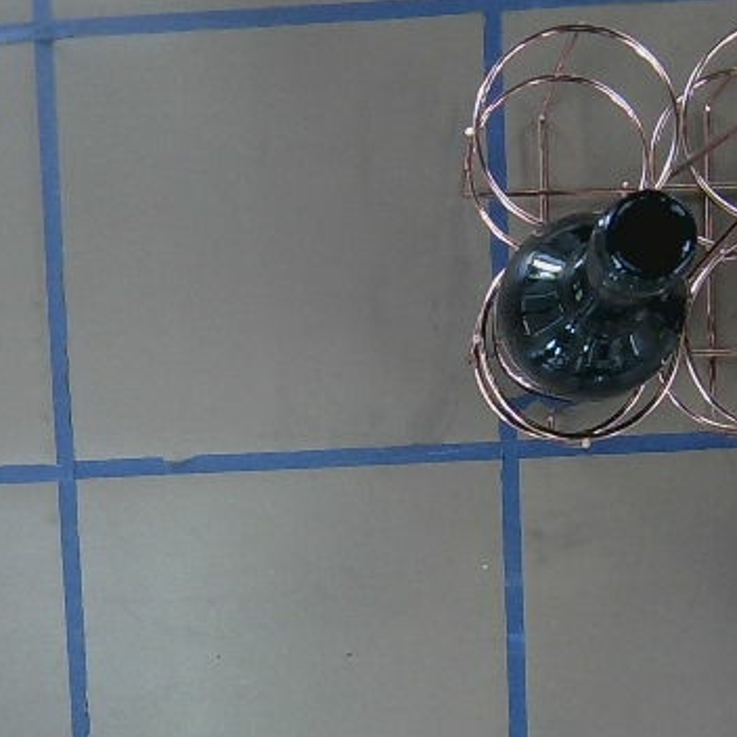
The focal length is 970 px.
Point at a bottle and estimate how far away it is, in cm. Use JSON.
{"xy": [620, 271], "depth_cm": 27.1}
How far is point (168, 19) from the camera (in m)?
0.518
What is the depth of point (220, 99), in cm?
51.9
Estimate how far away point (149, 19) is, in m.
0.518
